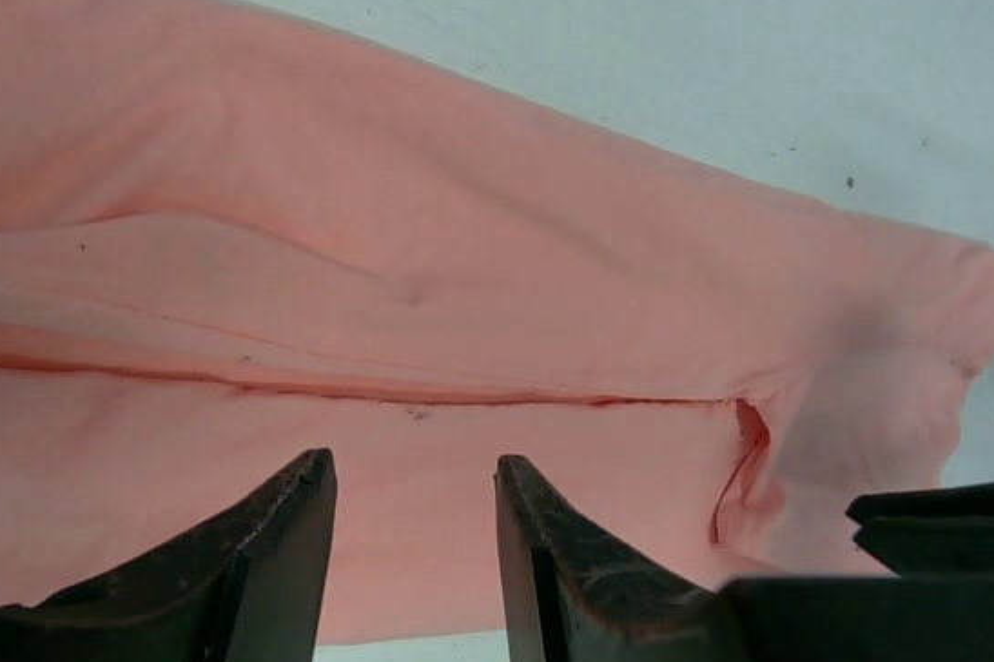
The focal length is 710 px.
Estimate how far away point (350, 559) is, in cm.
26.8
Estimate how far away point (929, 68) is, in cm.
40.2
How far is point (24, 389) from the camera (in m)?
0.205
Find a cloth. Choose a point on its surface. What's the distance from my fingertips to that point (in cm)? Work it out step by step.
Where the fingertips would meet: at (412, 469), depth ≈ 14.9 cm
Cloth: at (194, 238), depth ≈ 22.3 cm
Ahead = object depth − fingertip depth = 22.3 − 14.9 = 7.4 cm
Right of the fingertips ≈ -7.1 cm
Down from the fingertips ≈ -6.4 cm
Distance = √(ahead² + right² + down²) = √(7.4² + (-7.1)² + (-6.4)²) = 12.1 cm
